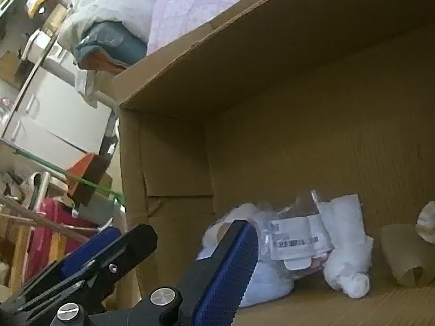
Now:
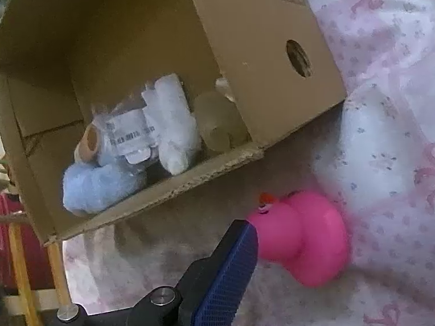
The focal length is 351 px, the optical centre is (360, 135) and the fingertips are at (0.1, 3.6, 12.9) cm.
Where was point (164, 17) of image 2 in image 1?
[351, 132]
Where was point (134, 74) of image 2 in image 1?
[296, 174]
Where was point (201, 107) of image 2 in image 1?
[391, 239]
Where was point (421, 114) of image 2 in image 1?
out of view
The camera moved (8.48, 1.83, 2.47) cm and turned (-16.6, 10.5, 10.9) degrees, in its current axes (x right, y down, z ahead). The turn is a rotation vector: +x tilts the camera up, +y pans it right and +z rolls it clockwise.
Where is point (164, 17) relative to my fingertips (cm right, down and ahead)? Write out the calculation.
In image 1: (351, 132)
Lens distortion: too large to triangulate
Estimated depth ≈ 22.1 cm
Right of the camera ≈ -14.6 cm
Down from the camera ≈ -8.8 cm
Offset = (right, down, depth) − fingertips = (-14.6, -8.8, 22.1) − (0.1, 3.6, 12.9) = (-14.7, -12.4, 9.2) cm
Is that point where the fingertips would close? no
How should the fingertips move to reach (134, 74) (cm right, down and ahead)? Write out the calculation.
In image 1: (296, 174)
Lens distortion: too large to triangulate
Estimated depth ≈ 24.1 cm
Right of the camera ≈ -18.6 cm
Down from the camera ≈ -5.1 cm
Offset = (right, down, depth) − fingertips = (-18.6, -5.1, 24.1) − (0.1, 3.6, 12.9) = (-18.7, -8.7, 11.2) cm
Is that point where the fingertips would close? no
